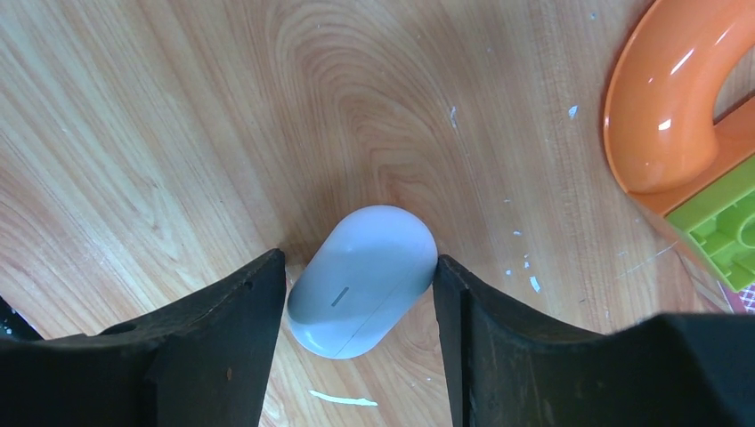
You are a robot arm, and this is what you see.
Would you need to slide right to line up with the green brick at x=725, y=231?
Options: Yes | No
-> Yes
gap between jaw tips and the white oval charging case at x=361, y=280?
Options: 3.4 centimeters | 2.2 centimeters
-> 2.2 centimeters
